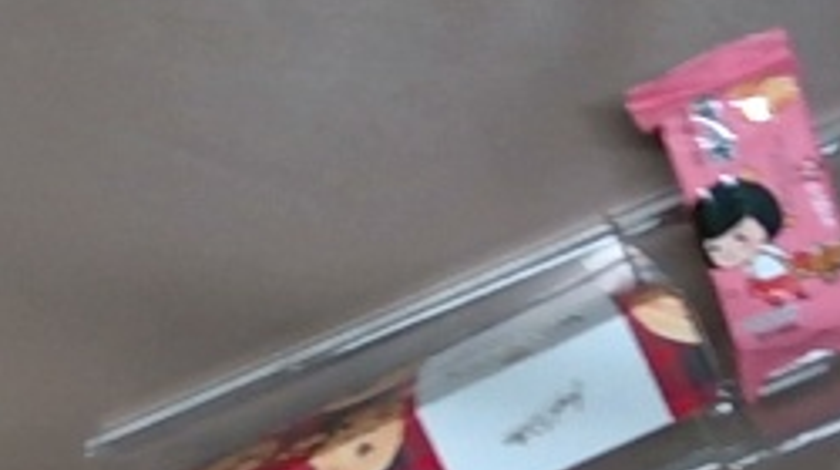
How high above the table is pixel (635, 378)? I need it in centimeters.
11.2
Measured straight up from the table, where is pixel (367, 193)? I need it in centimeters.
0.0
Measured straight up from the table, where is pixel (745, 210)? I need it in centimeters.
6.7
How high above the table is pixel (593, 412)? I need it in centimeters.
11.2
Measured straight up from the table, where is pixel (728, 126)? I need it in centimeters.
6.7
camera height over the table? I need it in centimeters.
53.2
